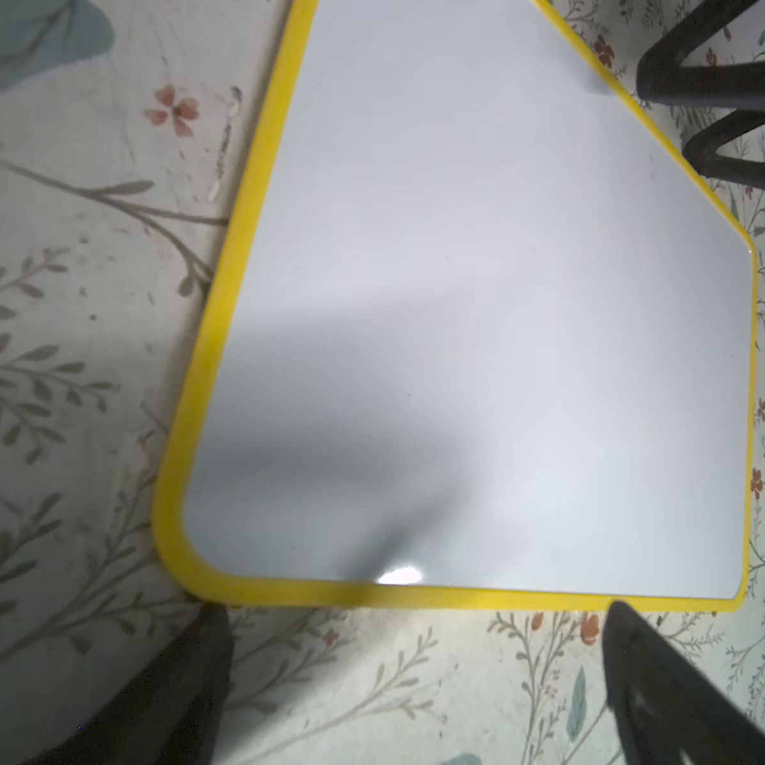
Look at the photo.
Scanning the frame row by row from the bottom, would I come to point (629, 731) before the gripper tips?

Yes.

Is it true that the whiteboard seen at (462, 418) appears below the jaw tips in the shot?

No.

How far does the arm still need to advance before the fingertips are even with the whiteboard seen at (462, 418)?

It's 55 mm.

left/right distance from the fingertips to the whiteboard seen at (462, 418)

Around 16 mm to the right.

